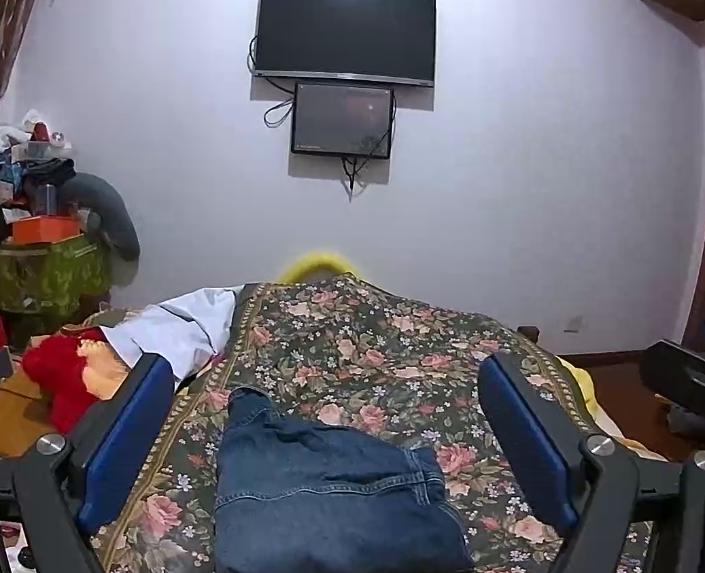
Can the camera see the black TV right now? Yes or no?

Yes

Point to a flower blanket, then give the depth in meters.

<393, 338>, 0.99 m

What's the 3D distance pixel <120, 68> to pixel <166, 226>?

roughly 0.79 m

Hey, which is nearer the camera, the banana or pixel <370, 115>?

I don't see a banana.

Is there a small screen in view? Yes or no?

Yes

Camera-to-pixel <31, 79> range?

Close to 1.48 m.

